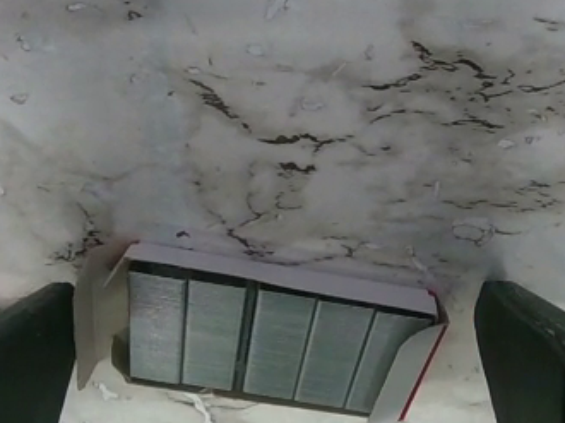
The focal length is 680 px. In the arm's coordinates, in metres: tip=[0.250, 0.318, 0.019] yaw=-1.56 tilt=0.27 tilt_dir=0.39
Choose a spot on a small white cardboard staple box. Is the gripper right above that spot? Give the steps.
Small white cardboard staple box: at (101, 303)
Going straight down, the gripper lands at: (277, 294)
Offset right in the picture ≈ -0.040 m
Offset up in the picture ≈ -0.004 m
Picture right, in the arm's axes = (cos(yaw), sin(yaw)) = (cos(-1.56), sin(-1.56)) = (0.011, -1.000)
Picture up, in the arm's axes = (-sin(yaw), cos(yaw)) = (1.000, 0.011)
Move = offset right × picture right + offset up × picture up = -0.040 × (0.011, -1.000) + (-0.004) × (1.000, 0.011) = (-0.004, 0.040) m
Goal = tip + move = (0.250, 0.318) + (-0.004, 0.040) = (0.246, 0.358) m
Length of the move = √((-0.004)² + 0.040²) = 0.040 m
Lined up (within 0.02 m)? 0.040 ≥ 0.02, so no
